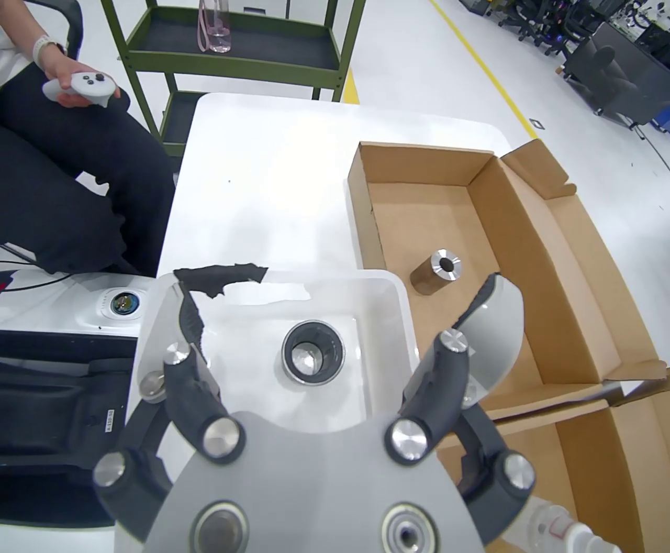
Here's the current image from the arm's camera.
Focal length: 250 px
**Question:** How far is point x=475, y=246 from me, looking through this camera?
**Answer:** 35.3cm

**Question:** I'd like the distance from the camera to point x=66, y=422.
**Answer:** 43.6cm

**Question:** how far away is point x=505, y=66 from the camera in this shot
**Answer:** 208.4cm

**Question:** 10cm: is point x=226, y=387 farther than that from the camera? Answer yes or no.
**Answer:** yes

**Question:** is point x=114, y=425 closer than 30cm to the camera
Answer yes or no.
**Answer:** no

